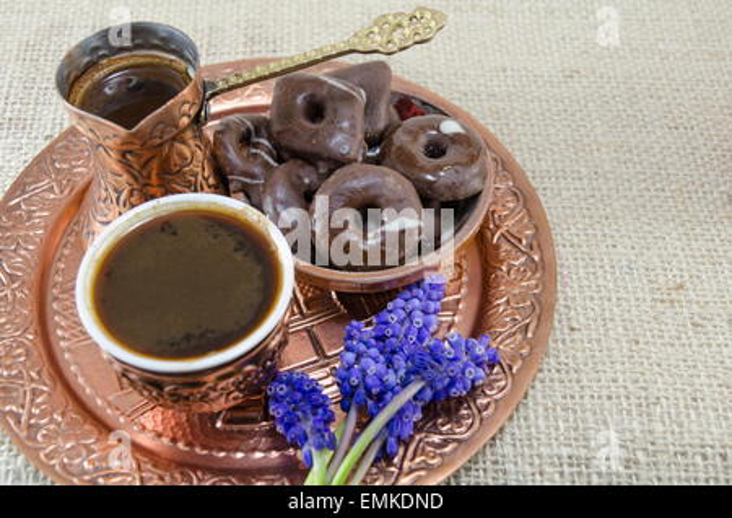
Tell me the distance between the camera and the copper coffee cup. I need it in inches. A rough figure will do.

The depth is 14 in.

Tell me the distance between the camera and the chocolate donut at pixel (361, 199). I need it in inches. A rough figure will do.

The depth is 17 in.

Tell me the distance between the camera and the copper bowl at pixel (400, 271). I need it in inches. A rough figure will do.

The depth is 16 in.

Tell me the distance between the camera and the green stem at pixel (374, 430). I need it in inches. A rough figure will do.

The depth is 15 in.

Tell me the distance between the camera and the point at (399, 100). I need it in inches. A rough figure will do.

The depth is 19 in.

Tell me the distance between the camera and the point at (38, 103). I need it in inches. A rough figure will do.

The depth is 21 in.

